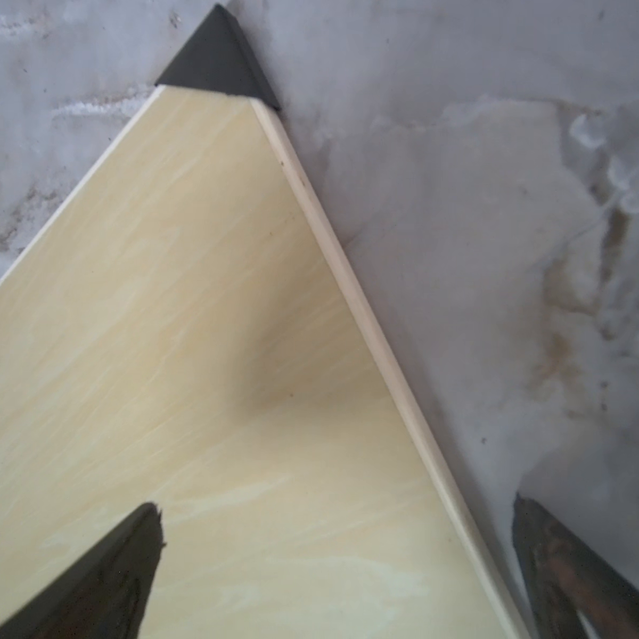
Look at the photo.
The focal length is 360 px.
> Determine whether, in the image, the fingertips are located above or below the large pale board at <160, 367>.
below
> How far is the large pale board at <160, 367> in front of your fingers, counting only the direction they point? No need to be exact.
roughly 5 centimeters
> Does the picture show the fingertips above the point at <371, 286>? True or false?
false
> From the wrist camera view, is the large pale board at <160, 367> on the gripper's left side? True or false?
true
